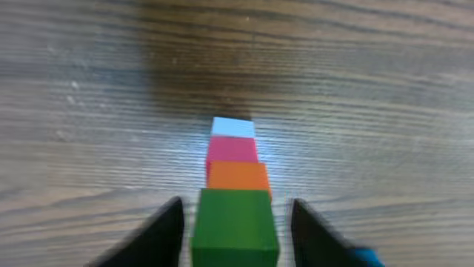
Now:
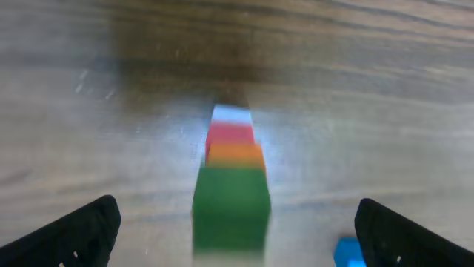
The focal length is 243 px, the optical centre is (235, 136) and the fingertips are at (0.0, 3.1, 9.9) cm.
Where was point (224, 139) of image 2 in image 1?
[225, 154]
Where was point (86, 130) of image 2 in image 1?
[77, 143]
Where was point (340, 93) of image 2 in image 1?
[348, 100]
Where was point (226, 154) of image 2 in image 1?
[228, 173]
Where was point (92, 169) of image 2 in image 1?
[87, 182]
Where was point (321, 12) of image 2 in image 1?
[327, 16]
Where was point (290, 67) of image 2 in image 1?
[294, 75]
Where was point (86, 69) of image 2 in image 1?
[75, 79]
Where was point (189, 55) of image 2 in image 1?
[187, 64]
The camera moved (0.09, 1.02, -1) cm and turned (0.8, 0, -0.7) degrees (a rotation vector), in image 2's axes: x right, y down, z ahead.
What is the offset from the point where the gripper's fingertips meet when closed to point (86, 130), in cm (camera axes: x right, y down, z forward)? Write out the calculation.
Same point in image 1: (77, 143)
Lens distortion: small
With the camera's turn undone = (77, 143) rotated by (-0.8, 0, 0.7) degrees = (77, 144)
Parallax in y = 144 - 130 = 14 px
Pixels from centre = 144 - 136 = 8 px
Depth = (focal length * move down - pixels from centre * move ahead) / parallax = (243 * 1.02 - 8 * (-1)) / 14 = (247.86 - (-8)) / 14 = 255.86 / 14 = 18.3 cm
Right of the camera ~ -11.4 cm
Down from the camera ~ -0.4 cm
From the fingertips = (right, down, depth) - fingertips = (-11.4, -0.4, 18.3) - (0.0, 3.1, 9.9) = (-11.4, -3.5, 8.4) cm
Is that point where the fingertips would close? no
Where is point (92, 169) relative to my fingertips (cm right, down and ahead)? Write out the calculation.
Same point in image 1: (87, 182)
Lens distortion: small
With the camera's turn undone = (87, 182) rotated by (-0.8, 0, 0.7) degrees = (86, 184)
Parallax in y = 184 - 169 = 15 px
Pixels from centre = 184 - 136 = 48 px
Depth = (focal length * move down - pixels from centre * move ahead) / parallax = (243 * 1.02 - 48 * (-1)) / 15 = (247.86 - (-48)) / 15 = 295.86 / 15 = 19.7 cm
Right of the camera = (x - centre x) * depth / focal length = (92 - 235) * 19.7 / 243 = -11.6 cm
Down from the camera = (y - centre y) * depth / focal length = (169 - 136) * 19.7 / 243 = 2.7 cm
From the fingertips = (right, down, depth) - fingertips = (-11.6, 2.7, 19.7) - (0.0, 3.1, 9.9) = (-11.6, -0.4, 9.8) cm
Is that point where the fingertips would close? no
